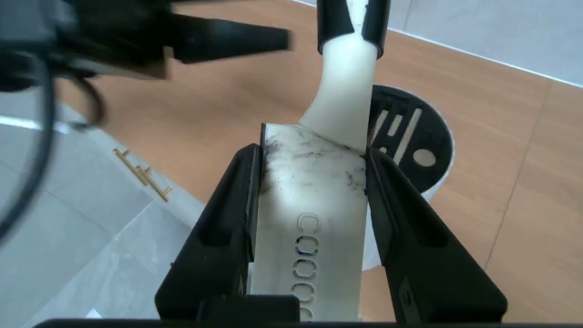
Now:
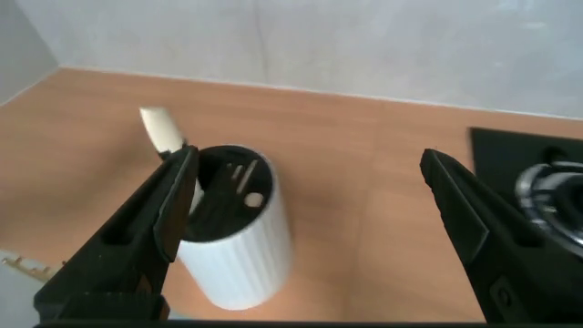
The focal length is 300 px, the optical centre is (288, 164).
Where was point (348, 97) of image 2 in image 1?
[502, 65]
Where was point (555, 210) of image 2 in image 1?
out of view
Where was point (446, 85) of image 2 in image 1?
out of view
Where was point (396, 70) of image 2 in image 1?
out of view
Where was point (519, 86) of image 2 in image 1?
out of view
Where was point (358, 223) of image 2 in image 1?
[496, 222]
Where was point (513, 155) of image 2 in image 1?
out of view
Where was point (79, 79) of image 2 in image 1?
out of view
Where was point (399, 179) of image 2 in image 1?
[558, 183]
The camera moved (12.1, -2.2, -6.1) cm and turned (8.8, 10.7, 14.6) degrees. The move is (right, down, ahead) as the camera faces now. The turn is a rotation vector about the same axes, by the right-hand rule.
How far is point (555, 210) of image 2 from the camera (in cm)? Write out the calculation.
Same point in image 1: out of view, so can't triangulate
Estimated depth ≈ 51.6 cm
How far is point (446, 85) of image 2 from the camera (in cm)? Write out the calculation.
Same point in image 1: out of view, so can't triangulate
Estimated depth ≈ 69.7 cm
